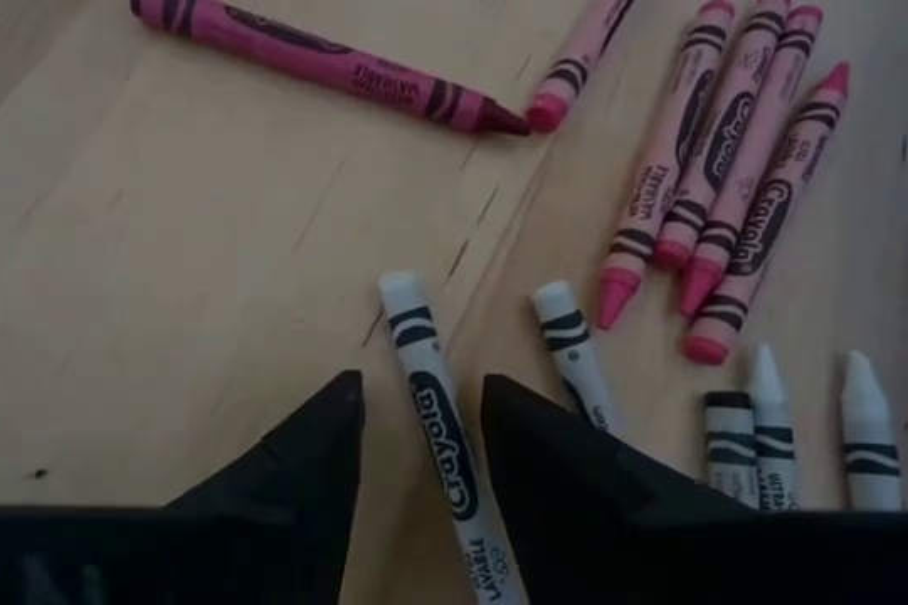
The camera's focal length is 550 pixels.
* **fingertip-to-stray pink crayon @ (x=591, y=39) distance (centimeters):** 9
* **fingertip-to-magenta crayon @ (x=725, y=311) lateral offset (centimeters; use signs: + is right):** 7
